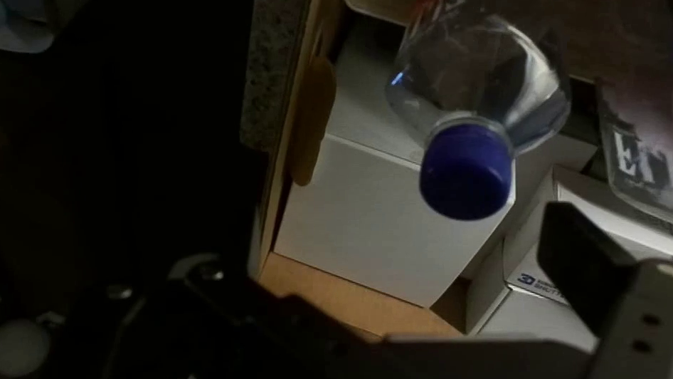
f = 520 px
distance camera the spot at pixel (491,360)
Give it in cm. 9.4cm
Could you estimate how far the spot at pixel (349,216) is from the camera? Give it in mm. 390mm
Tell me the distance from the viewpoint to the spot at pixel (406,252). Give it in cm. 40.3cm
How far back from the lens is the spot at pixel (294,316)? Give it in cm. 9.4cm
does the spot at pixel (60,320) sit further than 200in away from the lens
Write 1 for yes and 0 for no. 0
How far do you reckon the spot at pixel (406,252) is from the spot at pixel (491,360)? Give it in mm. 311mm
